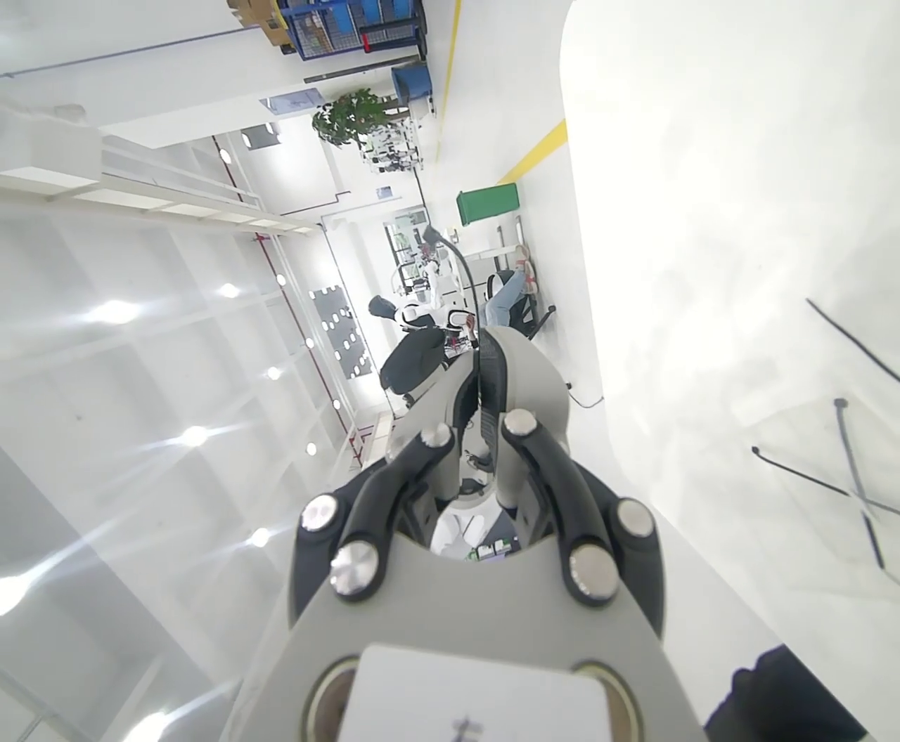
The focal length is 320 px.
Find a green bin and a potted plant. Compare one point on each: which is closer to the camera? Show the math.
Green bin: at (501, 199), depth ≈ 244.0 cm
Potted plant: at (357, 112), depth ≈ 439.6 cm
Depths: 244.0 < 439.6
Closer: green bin
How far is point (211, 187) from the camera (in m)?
5.463
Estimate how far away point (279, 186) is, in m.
6.217
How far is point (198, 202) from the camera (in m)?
4.662
